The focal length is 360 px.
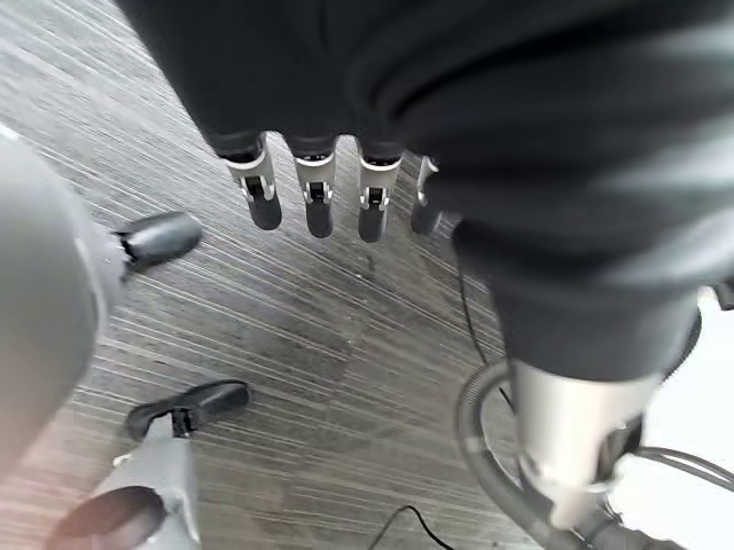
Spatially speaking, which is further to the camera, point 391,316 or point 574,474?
point 391,316

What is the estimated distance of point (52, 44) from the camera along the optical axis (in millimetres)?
431

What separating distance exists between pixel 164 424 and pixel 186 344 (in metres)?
0.123

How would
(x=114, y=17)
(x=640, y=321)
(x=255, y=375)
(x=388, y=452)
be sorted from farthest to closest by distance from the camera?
(x=388, y=452)
(x=255, y=375)
(x=114, y=17)
(x=640, y=321)

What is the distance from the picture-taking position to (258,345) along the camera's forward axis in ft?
2.006

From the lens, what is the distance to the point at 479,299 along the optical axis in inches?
30.87

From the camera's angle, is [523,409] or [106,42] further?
[106,42]

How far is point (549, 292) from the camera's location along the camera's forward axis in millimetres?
67

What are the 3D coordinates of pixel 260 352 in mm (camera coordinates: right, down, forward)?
(-196, 98, 616)

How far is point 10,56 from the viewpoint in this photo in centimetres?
41.8

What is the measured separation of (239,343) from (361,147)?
0.531 metres

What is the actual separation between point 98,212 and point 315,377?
0.418 m

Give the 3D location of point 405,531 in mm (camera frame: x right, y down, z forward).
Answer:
(72, 547, 831)

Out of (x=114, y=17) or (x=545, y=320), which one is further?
(x=114, y=17)

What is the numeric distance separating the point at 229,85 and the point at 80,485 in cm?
71.9

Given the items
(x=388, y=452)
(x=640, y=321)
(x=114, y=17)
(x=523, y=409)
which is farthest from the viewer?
(x=388, y=452)

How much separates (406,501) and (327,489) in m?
0.206

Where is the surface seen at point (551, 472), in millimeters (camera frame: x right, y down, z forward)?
(64, 64, 129)

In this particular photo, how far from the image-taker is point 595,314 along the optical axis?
6.6 centimetres

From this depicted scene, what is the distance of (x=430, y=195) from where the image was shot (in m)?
0.076

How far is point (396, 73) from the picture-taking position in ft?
0.199

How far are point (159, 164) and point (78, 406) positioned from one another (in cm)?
37.4

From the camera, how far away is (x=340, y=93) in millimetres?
74
